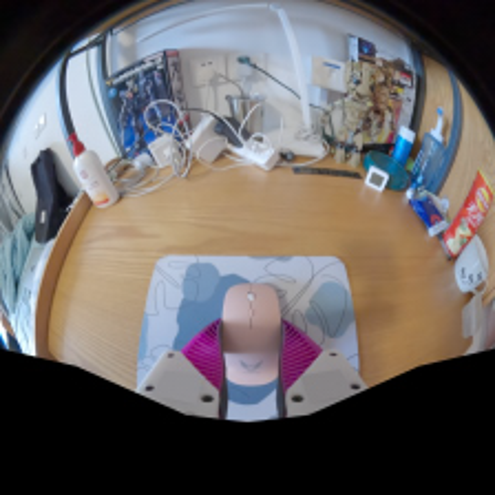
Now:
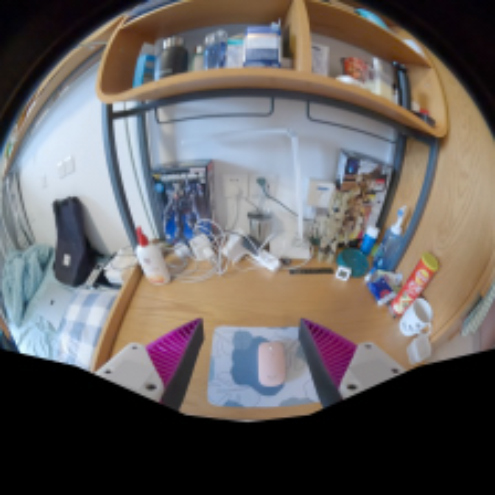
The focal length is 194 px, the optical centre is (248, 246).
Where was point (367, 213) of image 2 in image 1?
[397, 109]
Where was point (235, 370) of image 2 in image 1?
[179, 342]
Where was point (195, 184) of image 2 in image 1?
[151, 73]
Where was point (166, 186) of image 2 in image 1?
[120, 88]
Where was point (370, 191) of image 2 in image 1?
[396, 82]
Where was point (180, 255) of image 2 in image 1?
[139, 167]
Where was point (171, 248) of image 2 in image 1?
[130, 162]
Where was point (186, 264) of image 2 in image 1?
[144, 174]
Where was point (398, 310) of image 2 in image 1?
[454, 249]
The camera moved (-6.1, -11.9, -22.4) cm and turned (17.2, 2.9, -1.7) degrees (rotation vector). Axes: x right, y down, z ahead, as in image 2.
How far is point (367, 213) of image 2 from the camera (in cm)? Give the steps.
Same point in image 1: (397, 109)
Lens distortion: too large to triangulate
Depth by eye ≈ 59.4 cm
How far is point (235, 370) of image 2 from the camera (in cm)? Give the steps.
Same point in image 1: (179, 342)
Lens distortion: too large to triangulate
Depth by eye ≈ 37.5 cm
